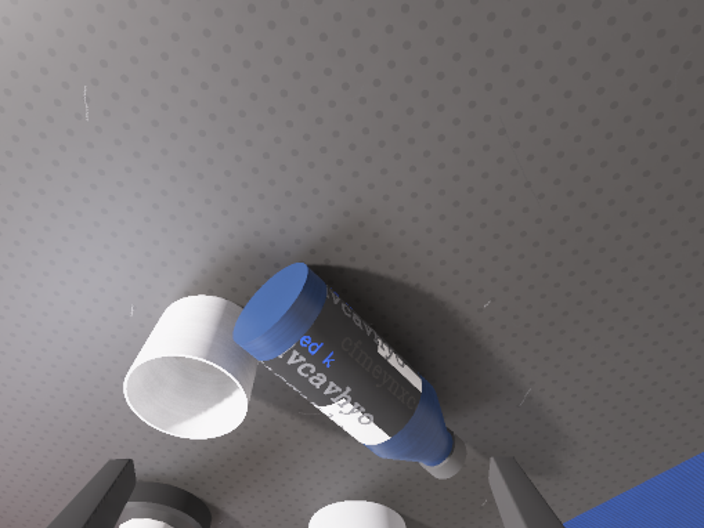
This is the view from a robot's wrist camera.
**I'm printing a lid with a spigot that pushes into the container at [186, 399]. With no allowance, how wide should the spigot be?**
6 cm.

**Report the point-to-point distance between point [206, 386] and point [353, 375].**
11 cm.

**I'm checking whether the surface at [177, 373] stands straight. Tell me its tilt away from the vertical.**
2 degrees.

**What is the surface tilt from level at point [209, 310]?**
88 degrees.

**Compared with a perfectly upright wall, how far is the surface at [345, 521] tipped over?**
5 degrees.

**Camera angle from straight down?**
33 degrees.

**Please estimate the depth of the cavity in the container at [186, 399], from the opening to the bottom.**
5 cm.

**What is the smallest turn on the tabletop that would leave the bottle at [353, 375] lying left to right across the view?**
50 degrees.

